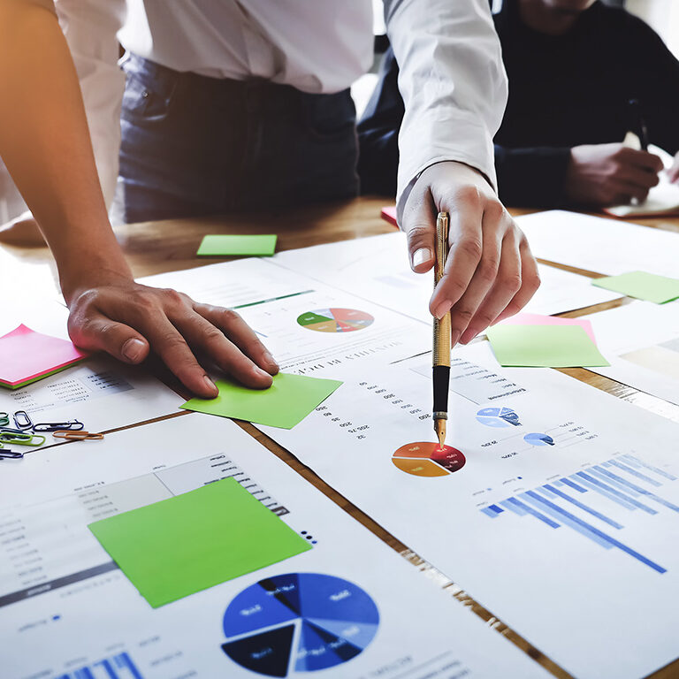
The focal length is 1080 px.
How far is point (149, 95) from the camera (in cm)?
98.0
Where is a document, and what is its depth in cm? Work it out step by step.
Position in the image: (411, 288)
Opposite edges: (273, 259), (618, 296)
Size in the image = √((618 - 273)² + (296 - 259)²) = 347 px
True size ≈ 26.7 cm
Distance from the camera = focal length × true size / size in the image = 1080 × 26.7 / 347 = 83.1 cm
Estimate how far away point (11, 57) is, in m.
0.76
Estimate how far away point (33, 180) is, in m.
0.75
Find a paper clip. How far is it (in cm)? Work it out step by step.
Position in the image: (59, 426)
Opposite edges: (33, 427), (84, 425)
Size in the image = √((84 - 33)² + (427 - 425)²) = 51 px
True size ≈ 2.7 cm
Distance from the camera = focal length × true size / size in the image = 1080 × 2.7 / 51 = 57.2 cm
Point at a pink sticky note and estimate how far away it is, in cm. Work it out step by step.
Position in the image: (549, 322)
Opposite edges: (502, 321), (591, 327)
Size in the image = √((591 - 502)² + (327 - 321)²) = 89 px
True size ≈ 6.0 cm
Distance from the camera = focal length × true size / size in the image = 1080 × 6.0 / 89 = 72.8 cm
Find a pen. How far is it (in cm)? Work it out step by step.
Position in the image: (441, 336)
Opposite edges: (441, 212), (441, 447)
Size in the image = 447 - 212 = 235 px
True size ≈ 13.0 cm
Distance from the camera = focal length × true size / size in the image = 1080 × 13.0 / 235 = 59.7 cm
